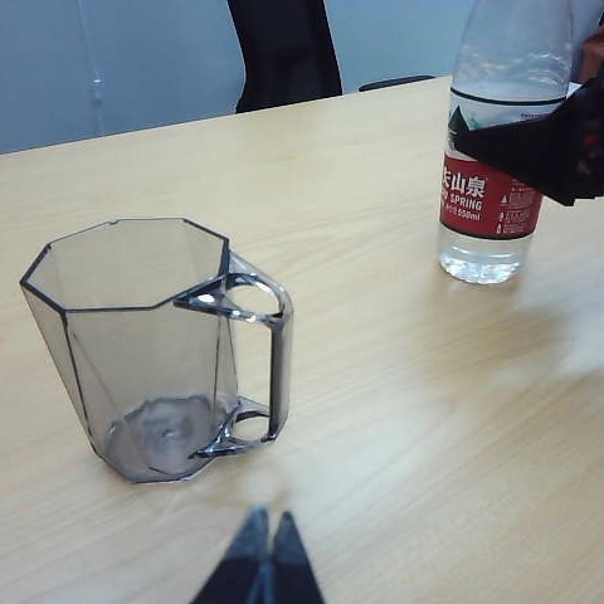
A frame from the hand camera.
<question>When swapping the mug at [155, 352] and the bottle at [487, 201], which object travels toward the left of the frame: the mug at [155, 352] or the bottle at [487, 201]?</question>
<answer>the bottle</answer>
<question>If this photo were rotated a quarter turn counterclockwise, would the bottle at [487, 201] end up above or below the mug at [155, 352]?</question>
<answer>above</answer>
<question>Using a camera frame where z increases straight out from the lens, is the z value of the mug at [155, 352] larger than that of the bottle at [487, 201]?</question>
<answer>no</answer>
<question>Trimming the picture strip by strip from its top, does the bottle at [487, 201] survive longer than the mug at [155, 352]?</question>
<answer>no</answer>
